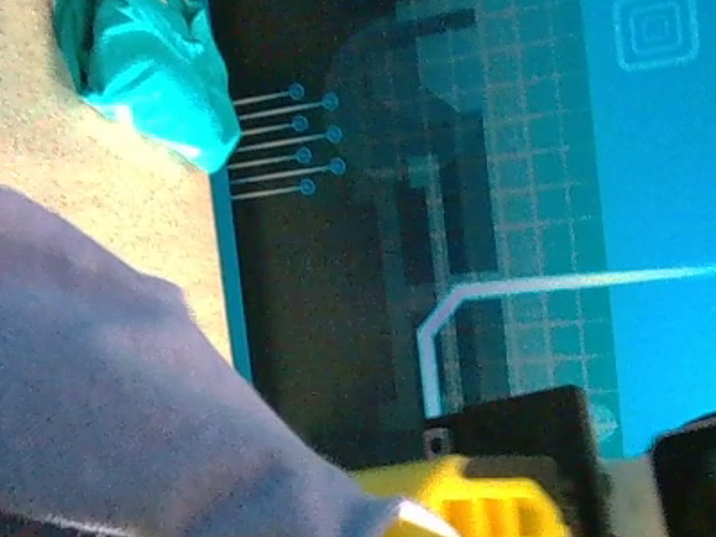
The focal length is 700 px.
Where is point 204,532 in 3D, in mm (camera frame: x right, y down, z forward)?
(-17, 30, 77)

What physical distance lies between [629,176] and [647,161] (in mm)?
21

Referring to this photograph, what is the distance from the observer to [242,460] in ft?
0.266

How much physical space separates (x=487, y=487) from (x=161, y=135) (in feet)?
1.736

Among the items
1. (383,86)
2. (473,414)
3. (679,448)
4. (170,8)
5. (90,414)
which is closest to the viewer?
(90,414)

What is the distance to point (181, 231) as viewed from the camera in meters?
0.694

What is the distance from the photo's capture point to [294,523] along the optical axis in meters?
0.075

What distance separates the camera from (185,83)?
60.8 cm

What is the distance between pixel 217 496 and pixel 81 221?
511 mm

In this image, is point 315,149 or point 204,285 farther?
point 315,149

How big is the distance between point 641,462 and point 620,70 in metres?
0.589

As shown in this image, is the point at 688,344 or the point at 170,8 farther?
the point at 688,344

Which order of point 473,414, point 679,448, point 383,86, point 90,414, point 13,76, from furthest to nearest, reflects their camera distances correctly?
point 383,86 → point 13,76 → point 473,414 → point 679,448 → point 90,414

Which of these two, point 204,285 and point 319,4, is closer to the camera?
point 204,285

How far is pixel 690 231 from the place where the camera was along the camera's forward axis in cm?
69.7

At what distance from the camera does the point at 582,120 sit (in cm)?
72.2

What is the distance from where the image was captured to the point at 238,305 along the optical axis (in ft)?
2.700

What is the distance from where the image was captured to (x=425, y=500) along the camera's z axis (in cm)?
16.3

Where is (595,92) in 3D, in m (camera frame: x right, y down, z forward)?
(0.240, -0.179, 0.717)

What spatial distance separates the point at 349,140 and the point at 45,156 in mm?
362

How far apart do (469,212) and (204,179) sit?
11.33 inches

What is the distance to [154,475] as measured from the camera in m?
0.081

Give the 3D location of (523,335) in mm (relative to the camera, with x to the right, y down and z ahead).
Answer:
(176, 72, 747)
